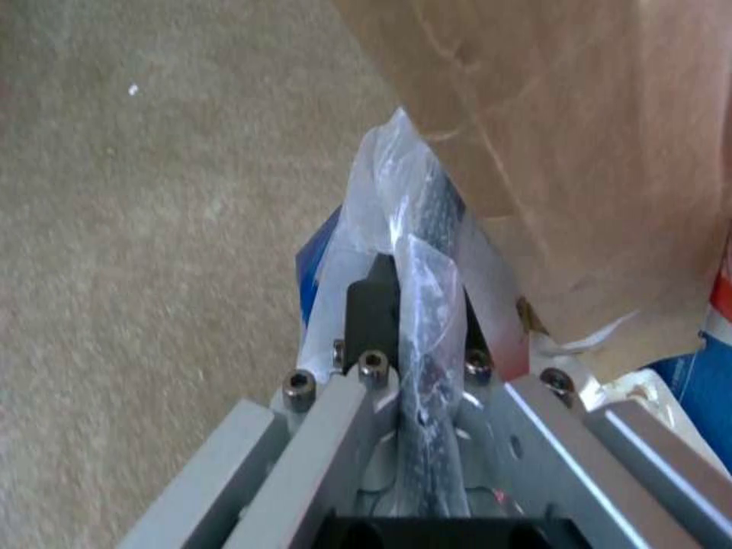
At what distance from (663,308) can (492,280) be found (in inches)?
2.87

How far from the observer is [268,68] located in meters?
0.556

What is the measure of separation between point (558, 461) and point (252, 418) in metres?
0.063

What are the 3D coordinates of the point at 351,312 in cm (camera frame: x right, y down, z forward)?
(-0.4, 0.8, 11.4)

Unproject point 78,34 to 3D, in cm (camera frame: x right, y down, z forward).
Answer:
(-36.4, -23.3, 46.9)

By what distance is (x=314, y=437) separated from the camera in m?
0.075

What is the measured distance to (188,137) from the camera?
0.477 metres

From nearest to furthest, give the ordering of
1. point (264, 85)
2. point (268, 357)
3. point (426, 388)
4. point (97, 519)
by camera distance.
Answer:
point (426, 388) < point (97, 519) < point (268, 357) < point (264, 85)

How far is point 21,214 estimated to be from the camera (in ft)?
1.273

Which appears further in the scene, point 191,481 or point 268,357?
point 268,357

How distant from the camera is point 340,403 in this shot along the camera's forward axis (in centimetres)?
8.4

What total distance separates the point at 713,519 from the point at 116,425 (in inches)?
17.06

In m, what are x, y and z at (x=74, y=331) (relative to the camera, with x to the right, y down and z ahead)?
(-0.294, 0.040, 0.373)

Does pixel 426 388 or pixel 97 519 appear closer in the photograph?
pixel 426 388

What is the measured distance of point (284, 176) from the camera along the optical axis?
1.677 ft

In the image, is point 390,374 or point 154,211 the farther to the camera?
point 154,211

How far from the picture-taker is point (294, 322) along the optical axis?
456 millimetres

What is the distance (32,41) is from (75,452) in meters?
0.377

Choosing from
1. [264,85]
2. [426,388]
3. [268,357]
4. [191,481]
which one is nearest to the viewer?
[191,481]

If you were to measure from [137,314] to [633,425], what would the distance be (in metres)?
0.439

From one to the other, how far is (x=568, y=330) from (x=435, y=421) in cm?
7.4

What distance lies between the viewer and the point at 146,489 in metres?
0.355

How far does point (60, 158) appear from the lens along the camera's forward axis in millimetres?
417
